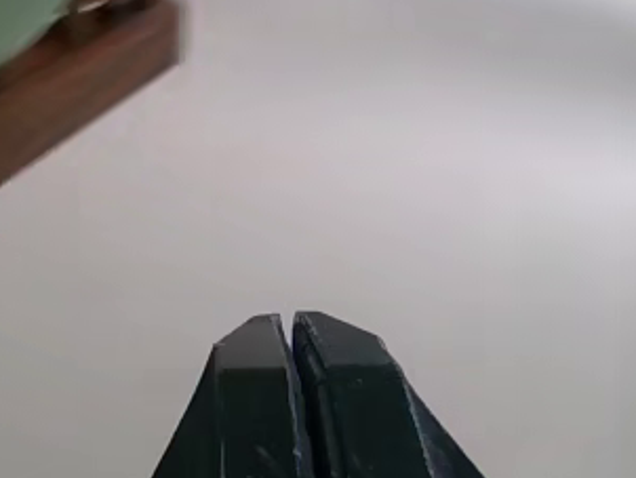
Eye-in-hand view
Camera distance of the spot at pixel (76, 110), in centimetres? 22.9
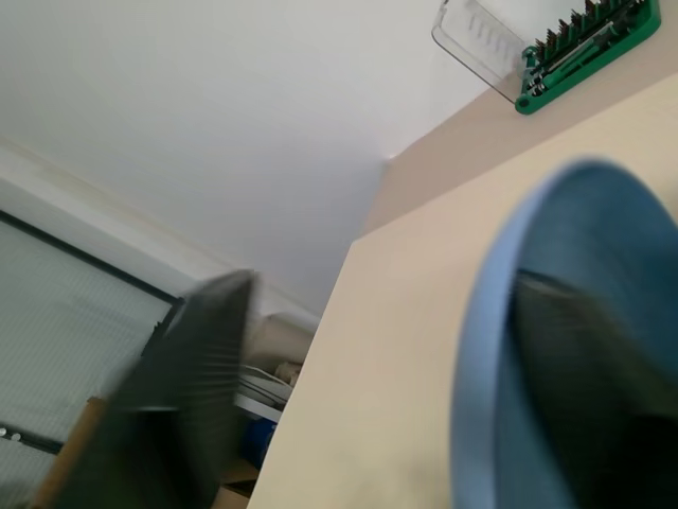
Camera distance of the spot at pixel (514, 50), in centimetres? 64.5
